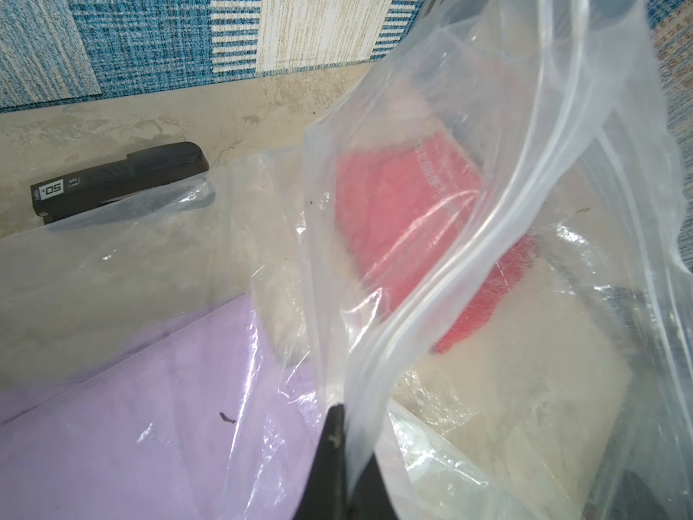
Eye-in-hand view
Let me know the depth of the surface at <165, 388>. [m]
About 0.211m

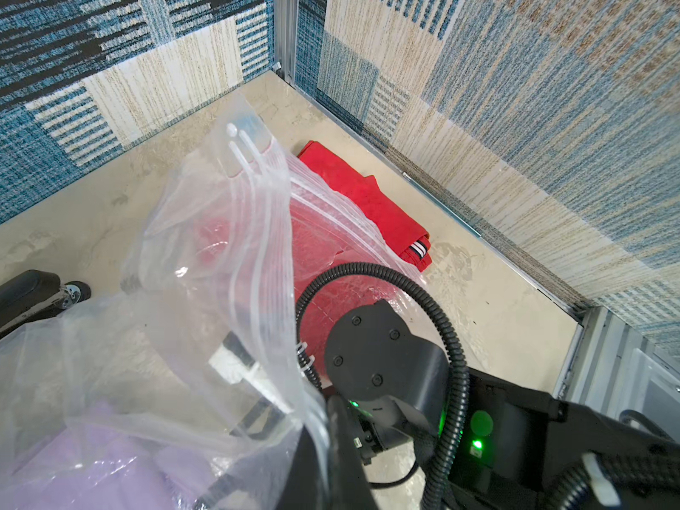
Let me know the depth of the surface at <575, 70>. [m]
About 0.327m

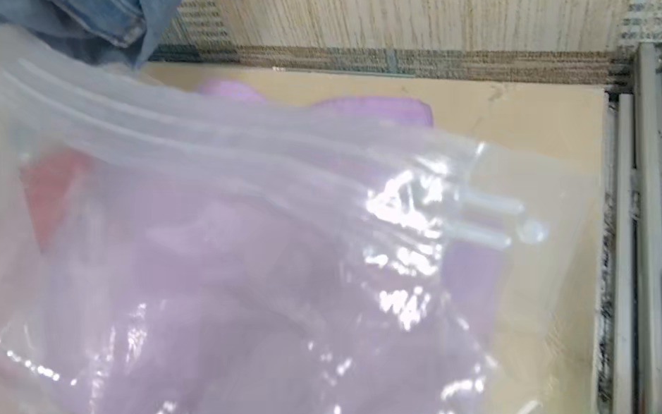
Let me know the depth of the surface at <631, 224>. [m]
About 0.340m

